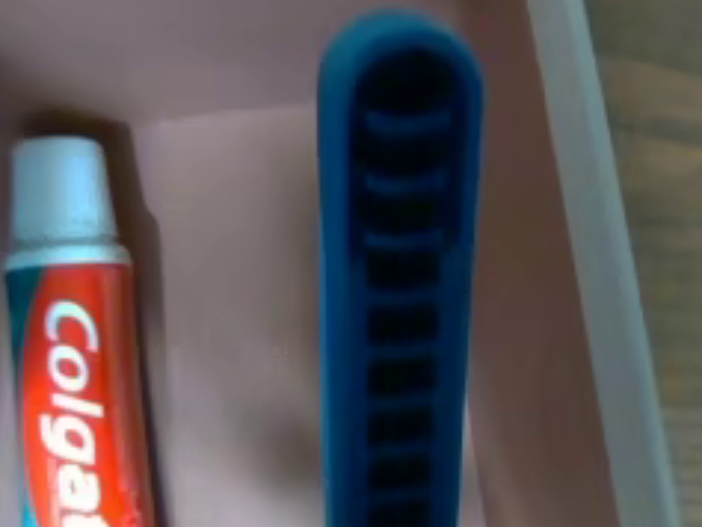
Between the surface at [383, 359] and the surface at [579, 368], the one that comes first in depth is the surface at [383, 359].
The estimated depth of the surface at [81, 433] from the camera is 159 mm.
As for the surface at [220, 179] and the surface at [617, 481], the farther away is the surface at [220, 179].
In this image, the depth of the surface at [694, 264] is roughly 194 mm.
